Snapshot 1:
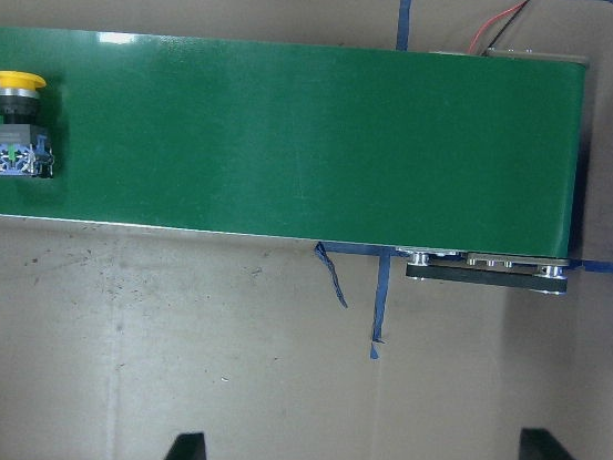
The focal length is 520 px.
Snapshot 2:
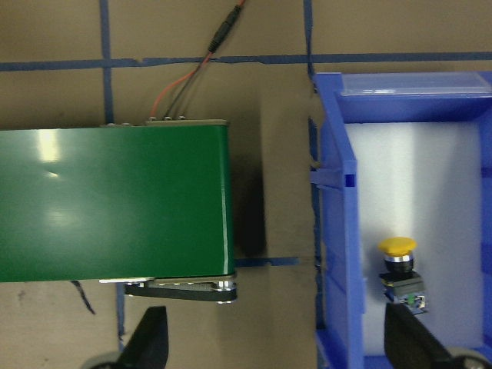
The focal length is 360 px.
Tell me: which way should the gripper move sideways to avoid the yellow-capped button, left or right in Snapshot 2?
Left
